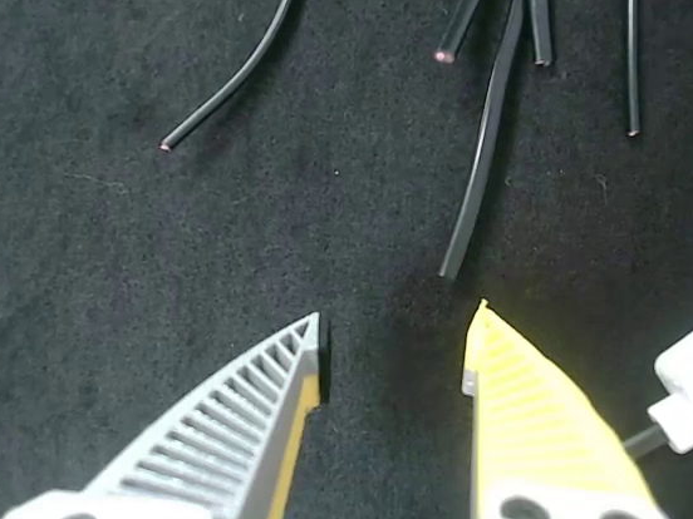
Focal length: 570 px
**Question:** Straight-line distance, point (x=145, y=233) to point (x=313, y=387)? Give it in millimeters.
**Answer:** 74 mm

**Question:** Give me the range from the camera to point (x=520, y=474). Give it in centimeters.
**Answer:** 8.5 cm

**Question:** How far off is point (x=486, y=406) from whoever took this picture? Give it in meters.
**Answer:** 0.102 m

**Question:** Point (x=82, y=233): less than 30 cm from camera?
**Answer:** yes

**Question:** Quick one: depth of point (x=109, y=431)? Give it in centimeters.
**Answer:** 15.9 cm

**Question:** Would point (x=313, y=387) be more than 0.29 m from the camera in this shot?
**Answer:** no

